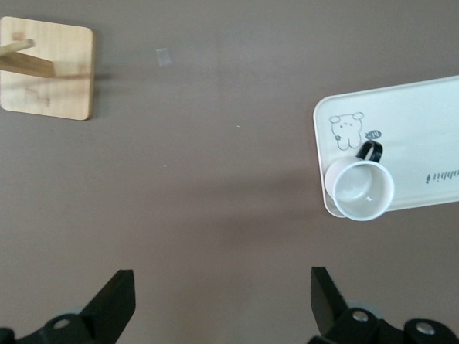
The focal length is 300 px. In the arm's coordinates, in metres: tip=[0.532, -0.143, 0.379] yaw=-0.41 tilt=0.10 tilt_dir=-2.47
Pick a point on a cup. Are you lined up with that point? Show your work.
Cup: pixel (358, 183)
Where the gripper would land: (247, 159)
Gap right in the image ≈ 0.202 m
Gap up in the image ≈ -0.046 m
Image right, in the arm's axes = (cos(yaw), sin(yaw)) = (cos(-0.41), sin(-0.41)) = (0.917, -0.399)
Image up, in the arm's axes = (-sin(yaw), cos(yaw)) = (0.399, 0.917)
Move = gap right * image right + gap up * image up = 0.202 * (0.917, -0.399) + (-0.046) * (0.399, 0.917) = (0.167, -0.123) m
New position = tip + move = (0.532, -0.143) + (0.167, -0.123) = (0.699, -0.266) m
Distance to move = sqrt(0.167^2 + (-0.123)^2) = 0.207 m
Lined up (within 0.02 m)? 0.207 >= 0.02, so no
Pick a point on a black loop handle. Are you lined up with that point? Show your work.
Black loop handle: pixel (368, 144)
Where the gripper would land: (247, 159)
Gap right in the image ≈ 0.208 m
Gap up in the image ≈ 0.026 m
Image right, in the arm's axes = (cos(yaw), sin(yaw)) = (cos(-0.41), sin(-0.41)) = (0.917, -0.399)
Image up, in the arm's axes = (-sin(yaw), cos(yaw)) = (0.399, 0.917)
Move = gap right * image right + gap up * image up = 0.208 * (0.917, -0.399) + 0.026 * (0.399, 0.917) = (0.201, -0.059) m
New position = tip + move = (0.532, -0.143) + (0.201, -0.059) = (0.733, -0.202) m
Distance to move = sqrt(0.201^2 + (-0.059)^2) = 0.209 m
Lined up (within 0.02 m)? 0.209 >= 0.02, so no
